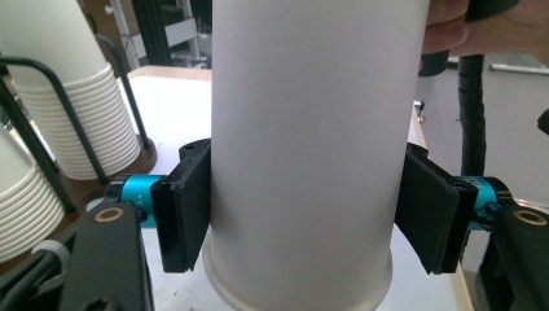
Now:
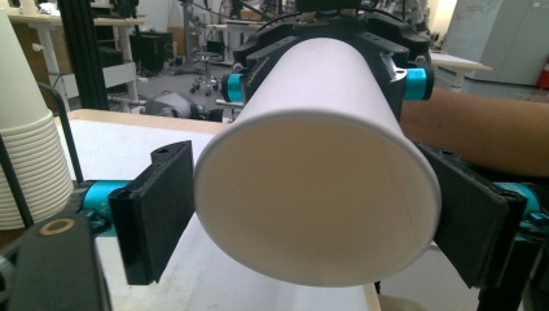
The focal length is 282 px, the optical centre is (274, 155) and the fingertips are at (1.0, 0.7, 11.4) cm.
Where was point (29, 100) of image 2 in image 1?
[87, 53]
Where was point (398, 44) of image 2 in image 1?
out of view
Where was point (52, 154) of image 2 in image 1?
[115, 108]
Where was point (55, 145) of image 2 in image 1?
[116, 99]
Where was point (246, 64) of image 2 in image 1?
out of view
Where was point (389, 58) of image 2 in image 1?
out of view
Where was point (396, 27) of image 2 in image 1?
out of view
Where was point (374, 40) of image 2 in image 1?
out of view
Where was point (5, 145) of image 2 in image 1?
[70, 100]
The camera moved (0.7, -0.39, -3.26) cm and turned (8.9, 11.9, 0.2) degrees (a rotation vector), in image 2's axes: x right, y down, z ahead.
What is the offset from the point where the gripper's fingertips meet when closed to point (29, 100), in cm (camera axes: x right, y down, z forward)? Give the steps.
Match in image 1: (87, 53)
Lens distortion: small
Corrected for the turn = (87, 53) rotated by (-8.9, -11.9, -0.2) degrees = (0, 88)
Shift in x = 0 - 29 = -29 px
Pixels from centre = 0 - 274 = -274 px
Depth = (focal length · move right - pixels from centre · move ahead) / shift = (282 · 0.7 - (-274) · (-3.26)) / (-29) = (197.4 - 893.24) / (-29) = -695.84 / (-29) = 24.0 cm
Right of the camera ≈ -21.1 cm
Down from the camera ≈ -4.8 cm
From the fingertips = (right, down, depth) - fingertips = (-21.1, -4.8, 24.0) - (1.0, 0.7, 11.4) = (-22.1, -5.5, 12.6) cm
Would the fingertips close on that exact spot? no
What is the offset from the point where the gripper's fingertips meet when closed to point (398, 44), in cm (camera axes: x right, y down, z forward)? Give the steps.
Match in image 1: out of view, so can't triangulate
Depth ≈ 14.9 cm
Right of the camera = (x - centre x) · depth / focal length = (398 - 274) · 14.9 / 282 = 6.6 cm
Down from the camera = (y - centre y) · depth / focal length = (44 - 155) · 14.9 / 282 = -5.9 cm
From the fingertips = (right, down, depth) - fingertips = (6.6, -5.9, 14.9) - (1.0, 0.7, 11.4) = (5.6, -6.6, 3.5) cm
Would the fingertips close on that exact spot? no
